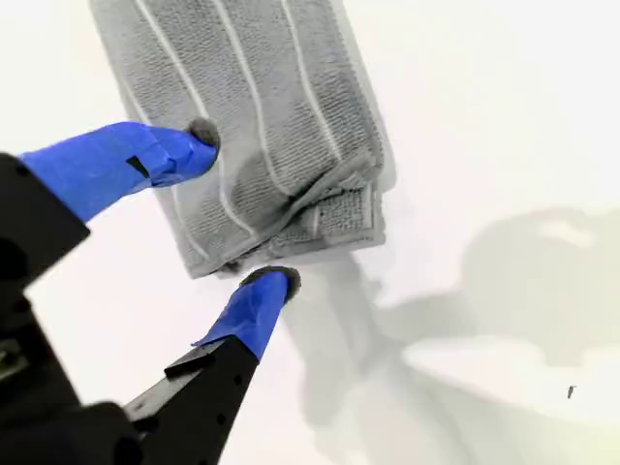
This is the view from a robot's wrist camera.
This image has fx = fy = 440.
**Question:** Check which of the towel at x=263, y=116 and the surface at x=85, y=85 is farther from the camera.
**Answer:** The surface at x=85, y=85.

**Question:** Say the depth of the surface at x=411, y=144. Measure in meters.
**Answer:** 0.167 meters.

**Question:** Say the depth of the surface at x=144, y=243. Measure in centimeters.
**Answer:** 21.1 centimeters.

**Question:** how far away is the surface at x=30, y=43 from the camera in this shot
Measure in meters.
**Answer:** 0.204 meters.

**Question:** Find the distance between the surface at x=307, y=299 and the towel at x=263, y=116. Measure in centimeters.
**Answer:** 8.5 centimeters.

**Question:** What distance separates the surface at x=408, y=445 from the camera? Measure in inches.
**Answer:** 8.3 inches.

